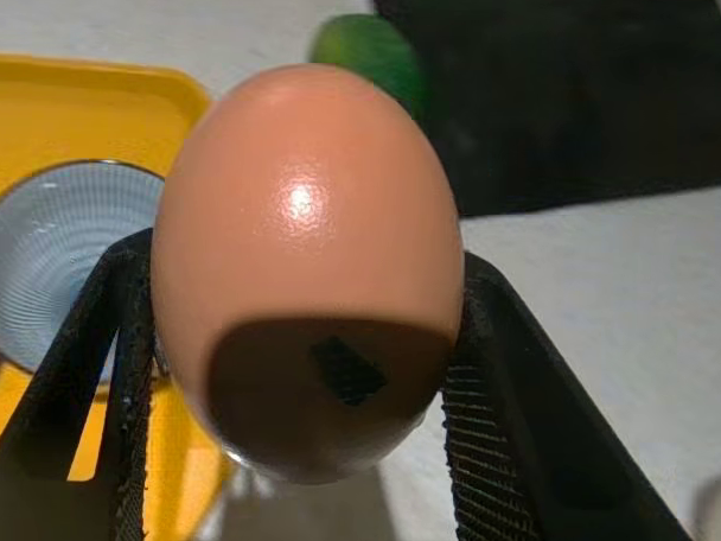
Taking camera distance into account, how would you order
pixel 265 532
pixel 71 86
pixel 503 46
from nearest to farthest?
pixel 265 532
pixel 71 86
pixel 503 46

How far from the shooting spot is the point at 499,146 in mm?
500

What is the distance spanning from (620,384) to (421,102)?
195 millimetres

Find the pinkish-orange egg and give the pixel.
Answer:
(308, 230)

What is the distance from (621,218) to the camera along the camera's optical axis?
49.9 centimetres

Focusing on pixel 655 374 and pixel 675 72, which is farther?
pixel 675 72

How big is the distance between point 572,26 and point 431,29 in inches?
3.98

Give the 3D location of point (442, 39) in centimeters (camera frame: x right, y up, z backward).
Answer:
(5.1, 15.2, -52.8)

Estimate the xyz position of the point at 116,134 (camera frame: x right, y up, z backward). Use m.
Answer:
(-0.144, 0.081, -0.441)

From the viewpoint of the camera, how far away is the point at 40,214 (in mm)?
361

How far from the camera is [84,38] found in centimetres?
46.2

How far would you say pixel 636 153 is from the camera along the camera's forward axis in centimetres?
52.3

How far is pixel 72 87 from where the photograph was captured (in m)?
0.442

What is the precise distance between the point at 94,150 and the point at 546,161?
275mm

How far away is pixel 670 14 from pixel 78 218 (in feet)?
1.451

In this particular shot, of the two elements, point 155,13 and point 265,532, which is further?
point 155,13

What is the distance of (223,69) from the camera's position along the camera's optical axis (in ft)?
1.564

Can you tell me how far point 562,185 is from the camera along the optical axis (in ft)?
1.634
